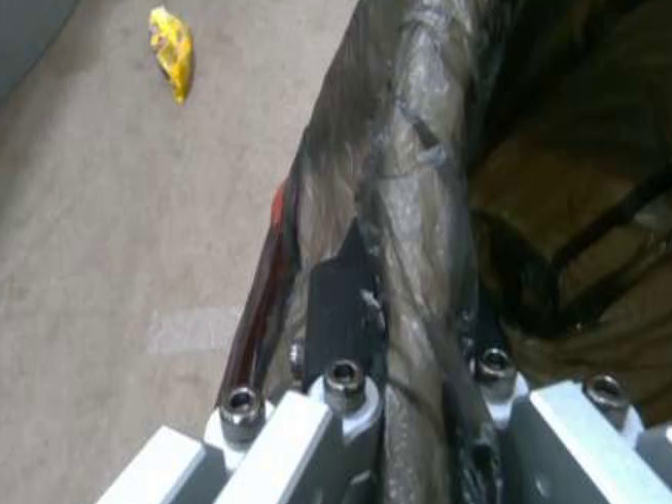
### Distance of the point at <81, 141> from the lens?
approx. 75.8 cm

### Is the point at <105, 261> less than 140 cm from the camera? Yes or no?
yes

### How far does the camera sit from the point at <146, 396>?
approx. 54.6 cm

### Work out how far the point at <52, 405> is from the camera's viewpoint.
approx. 54.6 cm

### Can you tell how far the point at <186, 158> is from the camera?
approx. 71.7 cm

